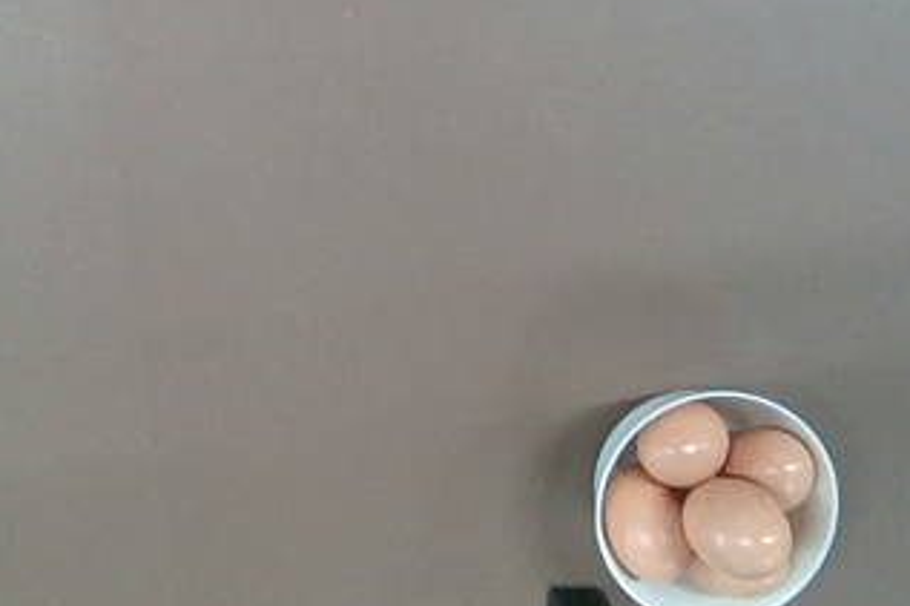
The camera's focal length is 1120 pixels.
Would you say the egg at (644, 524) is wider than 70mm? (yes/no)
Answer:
No
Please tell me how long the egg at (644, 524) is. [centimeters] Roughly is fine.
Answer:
Around 5cm
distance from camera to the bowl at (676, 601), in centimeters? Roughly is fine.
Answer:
Around 54cm
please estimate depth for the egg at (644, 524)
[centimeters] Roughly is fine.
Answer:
Around 53cm
